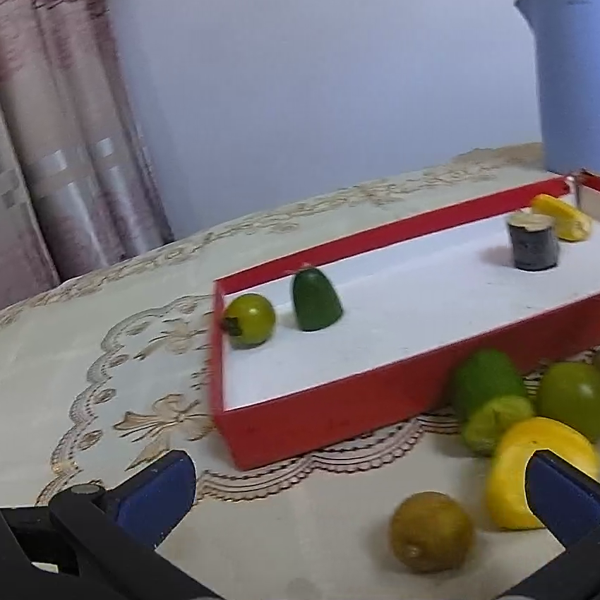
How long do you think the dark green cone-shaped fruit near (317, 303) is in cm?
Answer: 4 centimeters.
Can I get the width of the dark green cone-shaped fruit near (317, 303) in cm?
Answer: 3 centimeters.
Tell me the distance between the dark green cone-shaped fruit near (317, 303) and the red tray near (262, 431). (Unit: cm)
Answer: 13 centimeters.
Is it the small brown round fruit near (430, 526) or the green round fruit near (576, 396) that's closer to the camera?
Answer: The small brown round fruit.
